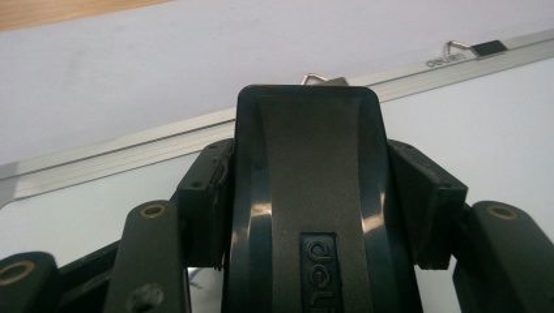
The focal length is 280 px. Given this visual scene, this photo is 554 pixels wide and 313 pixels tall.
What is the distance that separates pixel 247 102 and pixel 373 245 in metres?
0.056

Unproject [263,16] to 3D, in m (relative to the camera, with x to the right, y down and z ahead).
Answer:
(-0.009, -0.091, 0.184)

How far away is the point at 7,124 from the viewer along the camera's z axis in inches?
5.55

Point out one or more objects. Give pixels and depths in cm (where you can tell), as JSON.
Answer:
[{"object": "black eraser", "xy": [307, 170], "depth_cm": 7.9}, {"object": "hanger clip", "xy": [320, 80]}]

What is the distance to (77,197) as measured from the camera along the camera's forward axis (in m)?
0.111

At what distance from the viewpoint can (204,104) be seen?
0.483ft

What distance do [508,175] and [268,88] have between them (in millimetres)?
110

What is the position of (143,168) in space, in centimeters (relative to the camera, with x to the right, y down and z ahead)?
(-5.6, 0.5, 11.7)

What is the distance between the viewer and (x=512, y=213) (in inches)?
2.52

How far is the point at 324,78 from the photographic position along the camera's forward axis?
0.154 metres

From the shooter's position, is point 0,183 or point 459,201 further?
point 0,183

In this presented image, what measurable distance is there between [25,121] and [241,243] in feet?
0.471

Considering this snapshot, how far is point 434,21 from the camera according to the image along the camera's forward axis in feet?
0.597

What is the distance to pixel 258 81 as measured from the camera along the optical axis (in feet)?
0.508

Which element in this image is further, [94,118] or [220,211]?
[94,118]

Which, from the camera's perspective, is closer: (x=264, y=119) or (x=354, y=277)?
(x=354, y=277)

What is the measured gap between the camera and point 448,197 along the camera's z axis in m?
0.066
